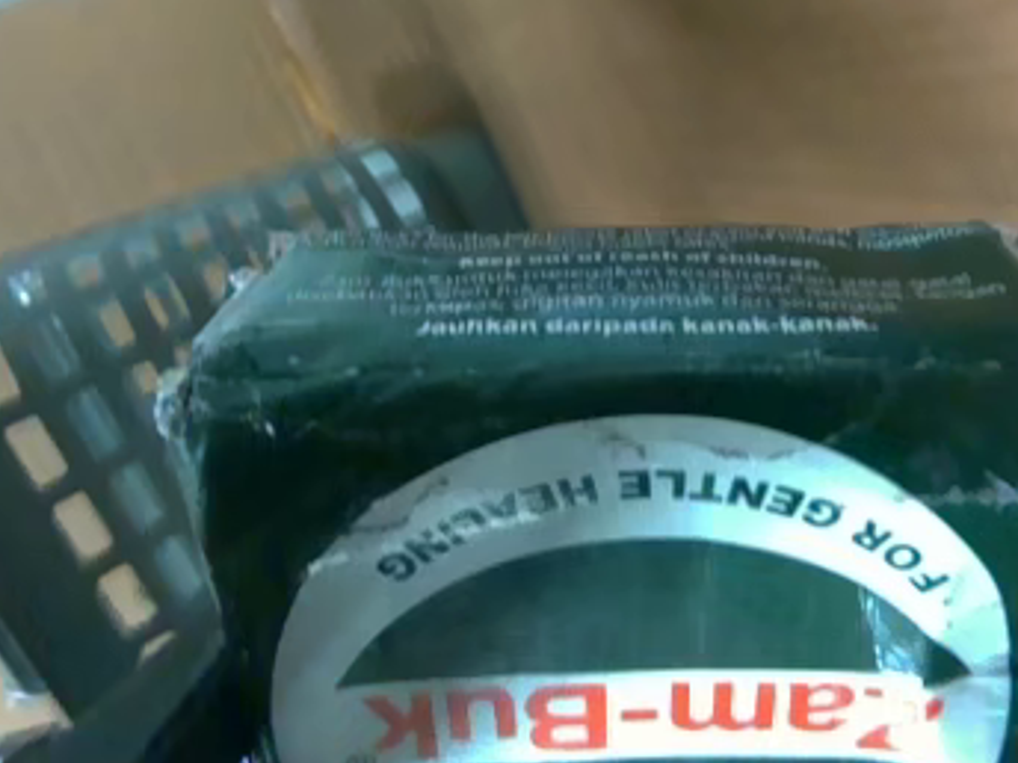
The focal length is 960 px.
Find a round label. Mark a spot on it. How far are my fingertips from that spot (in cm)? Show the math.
Where the fingertips would meet: pixel (608, 612), depth ≈ 9.5 cm
Round label: pixel (655, 587), depth ≈ 6.6 cm
Ahead = object depth - fingertip depth = 6.6 - 9.5 = -2.9 cm
Right of the fingertips ≈ 0.3 cm
Down from the fingertips ≈ -1.2 cm
Total distance = √(ahead² + right² + down²) = √((-2.9)² + 0.3² + (-1.2)²) = 3.2 cm
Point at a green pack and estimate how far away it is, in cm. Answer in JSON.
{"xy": [640, 483], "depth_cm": 6.4}
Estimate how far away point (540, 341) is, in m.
0.07
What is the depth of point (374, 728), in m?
0.07
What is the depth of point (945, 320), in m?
0.07
